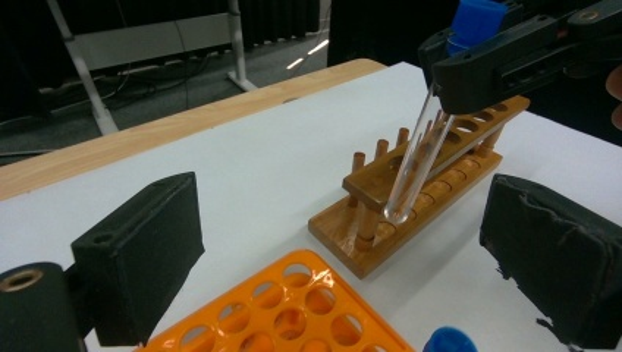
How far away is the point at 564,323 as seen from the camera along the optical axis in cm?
6.5

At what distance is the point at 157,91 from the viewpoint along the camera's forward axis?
1831 mm

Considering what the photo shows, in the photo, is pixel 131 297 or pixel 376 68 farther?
pixel 376 68

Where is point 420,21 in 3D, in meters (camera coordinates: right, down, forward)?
(0.398, -0.568, 1.157)

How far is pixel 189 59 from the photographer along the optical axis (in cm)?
216.6

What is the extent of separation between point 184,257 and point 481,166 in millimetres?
350

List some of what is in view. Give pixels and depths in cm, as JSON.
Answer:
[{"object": "wooden rack", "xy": [437, 194], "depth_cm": 31.4}, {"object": "orange rack", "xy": [294, 314], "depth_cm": 18.7}]

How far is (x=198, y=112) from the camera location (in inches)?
19.08

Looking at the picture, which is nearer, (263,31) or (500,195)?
(500,195)

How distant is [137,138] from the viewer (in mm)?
427

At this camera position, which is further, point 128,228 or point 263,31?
point 263,31

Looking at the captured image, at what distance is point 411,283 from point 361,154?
11.2cm

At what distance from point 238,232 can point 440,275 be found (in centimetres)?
17.8

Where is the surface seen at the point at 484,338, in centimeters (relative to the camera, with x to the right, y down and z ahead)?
(12.4, 11.5, 22.5)

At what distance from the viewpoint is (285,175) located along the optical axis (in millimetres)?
351

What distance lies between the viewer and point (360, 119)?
447 millimetres

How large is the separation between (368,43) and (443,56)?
1430 mm

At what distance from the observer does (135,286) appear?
0.065m
